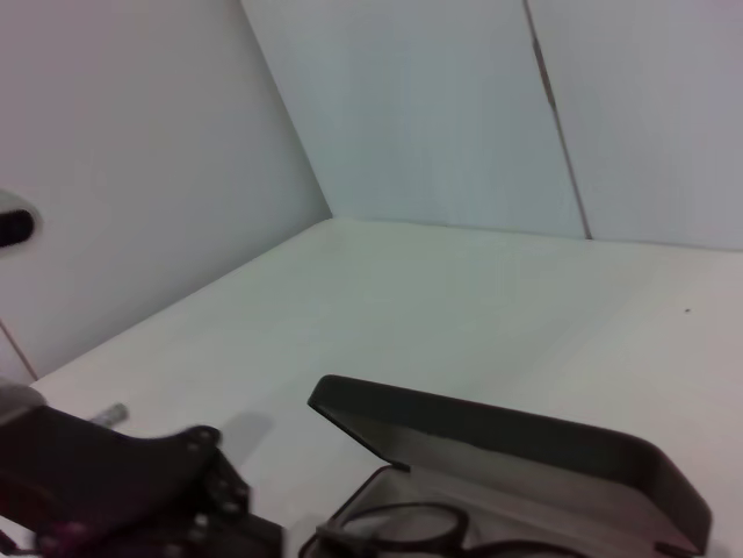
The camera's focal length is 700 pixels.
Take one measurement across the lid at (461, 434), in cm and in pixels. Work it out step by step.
Actual size ~ 16.3 cm
Edge pixels: (315, 387), (711, 514)
Size in the image = sqrt((711 - 315)**2 + (514 - 387)**2) = 416 px
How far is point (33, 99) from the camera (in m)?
0.730
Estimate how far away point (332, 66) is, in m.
0.699
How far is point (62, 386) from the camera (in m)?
0.673
